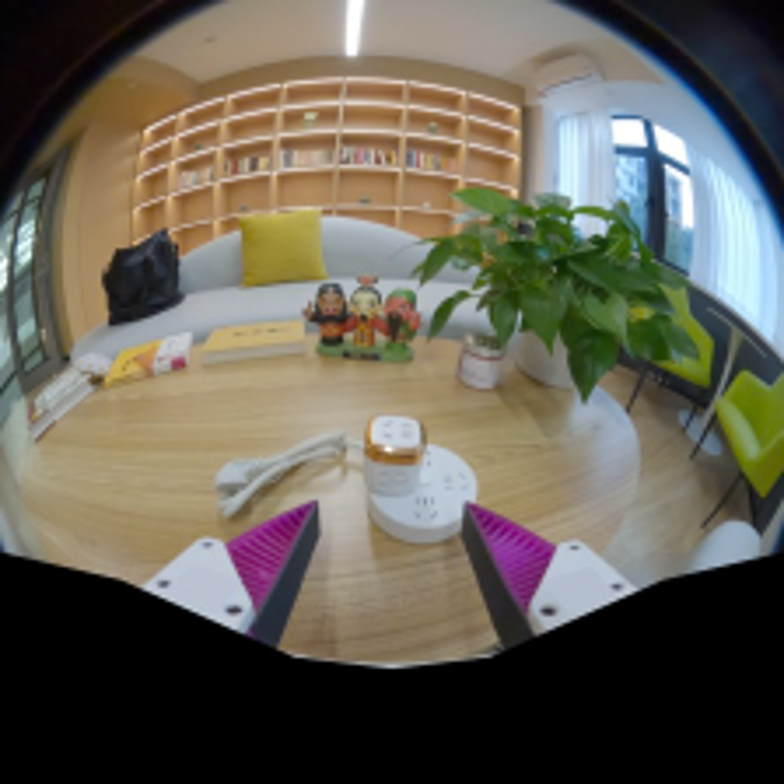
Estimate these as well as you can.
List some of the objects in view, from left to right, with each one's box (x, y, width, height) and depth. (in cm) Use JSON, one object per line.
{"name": "grey sofa", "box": [70, 217, 420, 143], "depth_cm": 110.0}
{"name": "yellow book", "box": [105, 332, 87, 56], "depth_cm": 46.4}
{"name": "yellow book", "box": [200, 322, 104, 42], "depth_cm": 52.9}
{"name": "white power cord", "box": [214, 430, 146, 88], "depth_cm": 24.5}
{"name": "yellow cushion", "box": [238, 210, 91, 77], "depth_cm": 118.4}
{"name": "colorful cartoon figurine", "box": [301, 284, 49, 73], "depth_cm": 50.4}
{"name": "colorful cartoon figurine", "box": [346, 276, 36, 78], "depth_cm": 49.7}
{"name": "white round power strip", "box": [368, 444, 108, 98], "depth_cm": 23.8}
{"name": "colorful cartoon figurine", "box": [378, 287, 42, 73], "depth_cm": 50.3}
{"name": "green potted plant", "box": [413, 189, 287, 213], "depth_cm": 28.2}
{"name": "glass candle jar", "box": [458, 332, 46, 56], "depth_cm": 44.1}

